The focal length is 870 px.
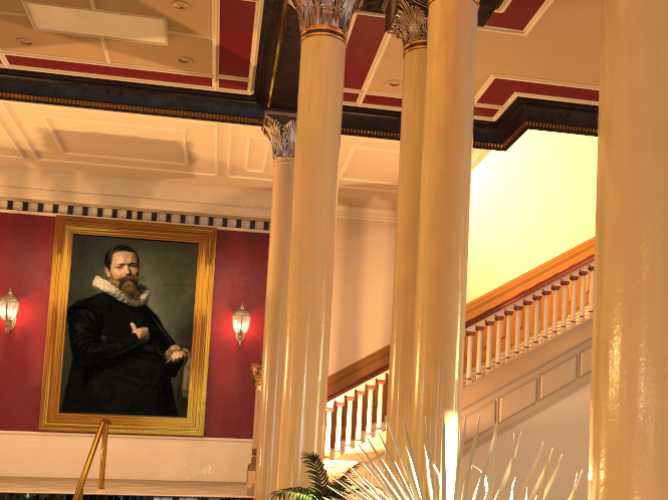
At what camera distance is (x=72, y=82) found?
1035 cm

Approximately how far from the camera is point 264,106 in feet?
32.9

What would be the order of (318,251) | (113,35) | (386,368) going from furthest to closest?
(386,368) → (113,35) → (318,251)

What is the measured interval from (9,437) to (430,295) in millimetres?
10035

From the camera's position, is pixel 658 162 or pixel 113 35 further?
pixel 113 35

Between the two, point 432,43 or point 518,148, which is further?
point 518,148

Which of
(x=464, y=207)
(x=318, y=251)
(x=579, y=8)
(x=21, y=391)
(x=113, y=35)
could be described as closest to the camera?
(x=464, y=207)

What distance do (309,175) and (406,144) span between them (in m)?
0.82

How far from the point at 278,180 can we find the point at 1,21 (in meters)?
3.14

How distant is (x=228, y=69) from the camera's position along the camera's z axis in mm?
9914

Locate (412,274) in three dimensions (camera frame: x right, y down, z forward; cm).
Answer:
(61, 19, 673)

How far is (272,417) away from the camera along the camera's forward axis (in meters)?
9.48

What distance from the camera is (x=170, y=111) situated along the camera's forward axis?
1051 cm

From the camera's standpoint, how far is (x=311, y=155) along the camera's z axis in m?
6.81

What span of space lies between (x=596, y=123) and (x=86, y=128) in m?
6.67

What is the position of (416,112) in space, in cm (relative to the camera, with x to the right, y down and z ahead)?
(64, -106, 702)

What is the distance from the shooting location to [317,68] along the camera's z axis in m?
6.96

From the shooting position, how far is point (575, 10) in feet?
26.9

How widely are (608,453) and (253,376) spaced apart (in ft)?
32.6

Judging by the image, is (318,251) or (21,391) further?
(21,391)

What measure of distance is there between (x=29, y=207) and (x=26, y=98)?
4582 mm

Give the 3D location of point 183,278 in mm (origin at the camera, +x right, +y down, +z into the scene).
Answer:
(-2453, 491, 14592)

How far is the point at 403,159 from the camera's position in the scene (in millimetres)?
7006
